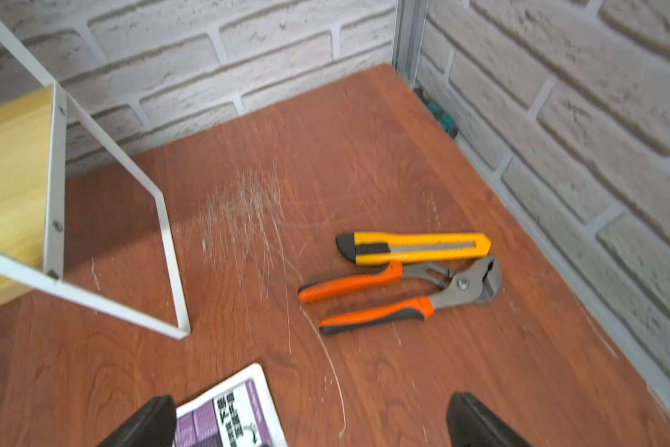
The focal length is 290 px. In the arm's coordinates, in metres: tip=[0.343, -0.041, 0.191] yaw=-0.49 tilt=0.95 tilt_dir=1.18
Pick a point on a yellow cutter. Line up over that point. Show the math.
Yellow cutter: at (370, 248)
Where the gripper would land: (342, 411)
Offset right in the image ≈ 0.036 m
Offset up in the image ≈ 0.145 m
Image right, in the arm's axes = (cos(yaw), sin(yaw)) = (cos(-0.49), sin(-0.49)) = (0.882, -0.471)
Image up, in the arm's axes = (-sin(yaw), cos(yaw)) = (0.471, 0.882)
Move = offset right × image right + offset up × image up = 0.036 × (0.882, -0.471) + 0.145 × (0.471, 0.882) = (0.100, 0.111) m
Target = tip + move = (0.343, -0.041) + (0.100, 0.111) = (0.443, 0.070) m
Distance to move = √(0.100² + 0.111²) = 0.149 m
Lined up to begin with (within 0.02 m)? 0.149 ≥ 0.02, so no
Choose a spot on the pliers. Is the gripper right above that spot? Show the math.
Pliers: at (470, 286)
Where the gripper would land: (342, 411)
Offset right in the image ≈ 0.133 m
Offset up in the image ≈ 0.105 m
Image right, in the arm's axes = (cos(yaw), sin(yaw)) = (cos(-0.49), sin(-0.49)) = (0.882, -0.471)
Image up, in the arm's axes = (-sin(yaw), cos(yaw)) = (0.471, 0.882)
Move = offset right × image right + offset up × image up = 0.133 × (0.882, -0.471) + 0.105 × (0.471, 0.882) = (0.167, 0.030) m
Target = tip + move = (0.343, -0.041) + (0.167, 0.030) = (0.510, -0.011) m
Distance to move = √(0.167² + 0.030²) = 0.170 m
Lined up (within 0.02 m)? 0.170 ≥ 0.02, so no
